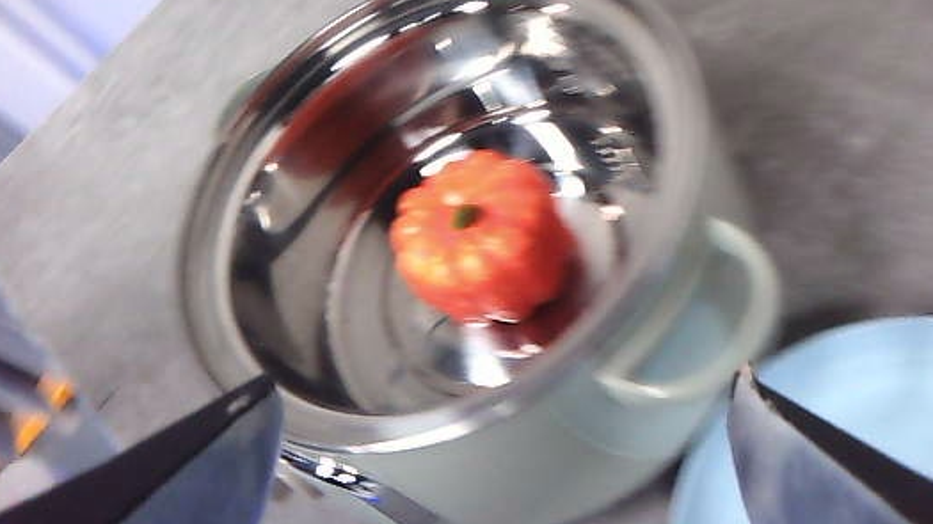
right shift needed to reach the shiny metal inner bowl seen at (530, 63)?
A. No B. Yes
B
